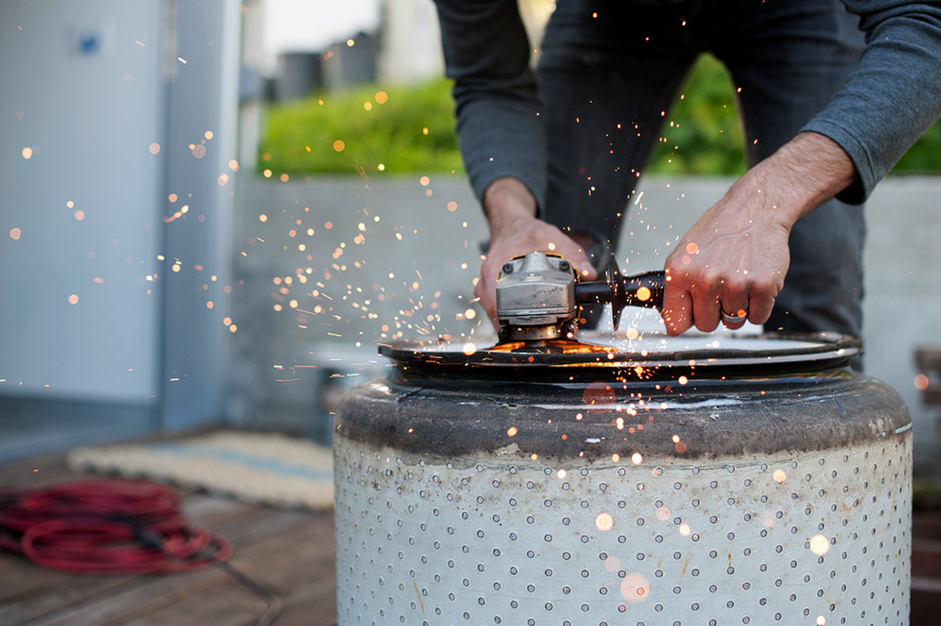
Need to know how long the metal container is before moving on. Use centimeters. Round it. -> 43 cm
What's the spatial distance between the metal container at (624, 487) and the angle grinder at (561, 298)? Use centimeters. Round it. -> 19 cm
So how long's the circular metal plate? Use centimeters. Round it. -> 38 cm
